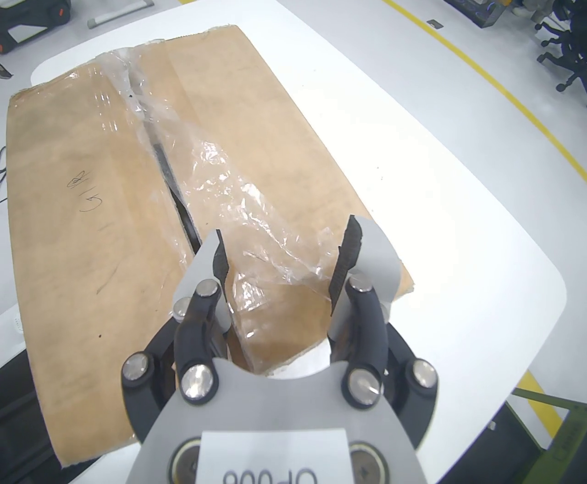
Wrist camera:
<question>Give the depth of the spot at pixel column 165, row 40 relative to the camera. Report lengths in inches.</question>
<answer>Roughly 8.2 in from the viewpoint.</answer>
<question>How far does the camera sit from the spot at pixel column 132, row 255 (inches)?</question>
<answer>The spot at pixel column 132, row 255 sits about 5.7 in away.</answer>
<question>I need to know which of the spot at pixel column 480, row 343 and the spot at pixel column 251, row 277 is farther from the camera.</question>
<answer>That would be the spot at pixel column 480, row 343.</answer>
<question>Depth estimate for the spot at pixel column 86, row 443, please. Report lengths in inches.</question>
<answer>4.3 in.</answer>
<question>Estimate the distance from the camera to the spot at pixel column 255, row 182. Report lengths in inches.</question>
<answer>Approximately 6.7 in.</answer>
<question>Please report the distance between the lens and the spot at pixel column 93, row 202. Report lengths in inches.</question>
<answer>Its depth is about 6.1 in.</answer>
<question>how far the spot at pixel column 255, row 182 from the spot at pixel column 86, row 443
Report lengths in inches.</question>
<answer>About 7.4 in apart.</answer>
